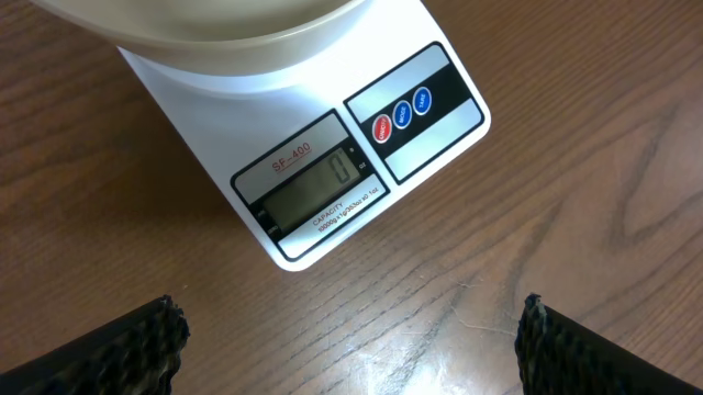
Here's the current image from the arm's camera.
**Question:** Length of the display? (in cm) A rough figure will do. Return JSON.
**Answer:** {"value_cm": 5}

